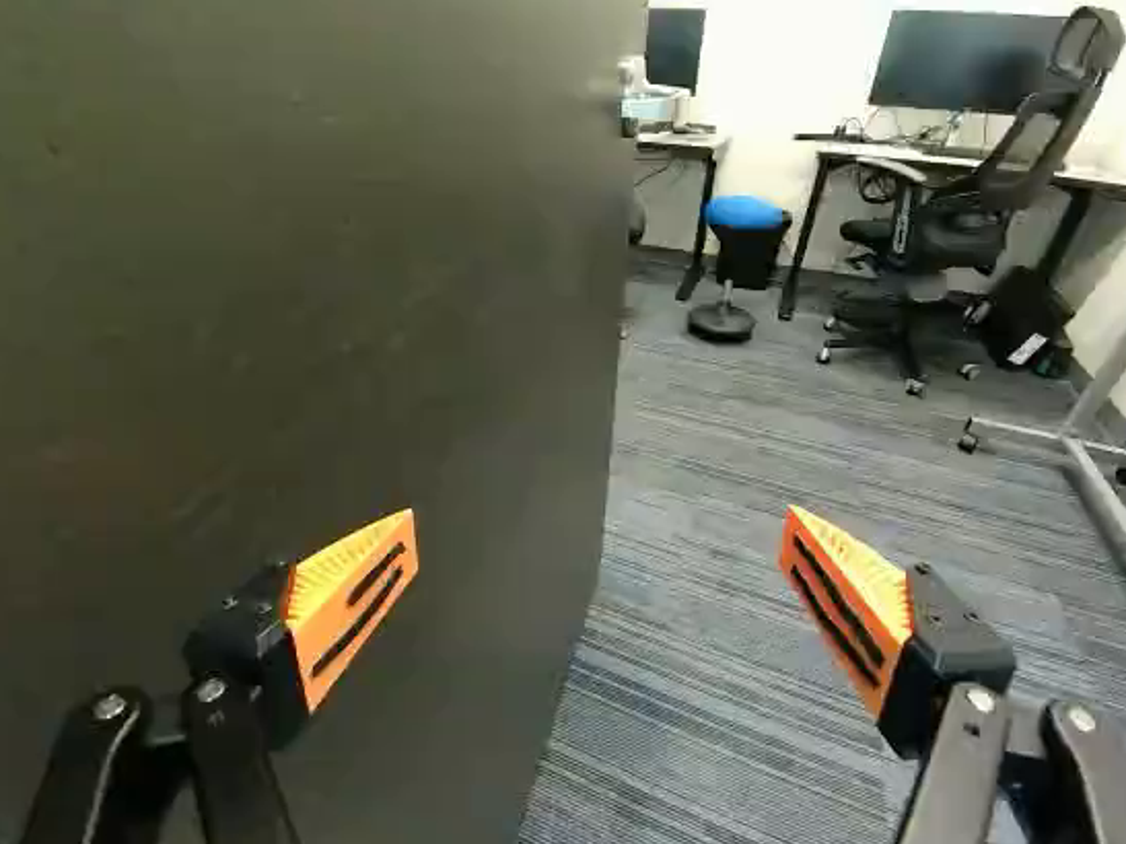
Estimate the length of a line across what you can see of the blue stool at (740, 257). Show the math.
Actual size ~ 61.2 cm
Edges: (728, 341), (750, 196)
Size in pixels = sqrt((750 - 728)**2 + (341 - 196)**2) = 147 px
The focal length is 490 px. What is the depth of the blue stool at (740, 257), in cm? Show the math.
Distance = focal length * actual size / size in pixels = 490 * 61.2 / 147 = 204.0 cm
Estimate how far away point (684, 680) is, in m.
1.025
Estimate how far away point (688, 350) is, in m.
2.234
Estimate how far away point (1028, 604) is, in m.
1.188
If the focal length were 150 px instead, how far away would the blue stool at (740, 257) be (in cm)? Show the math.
Distance = focal length * actual size / size in pixels = 150 * 61.2 / 147 = 62.4 cm
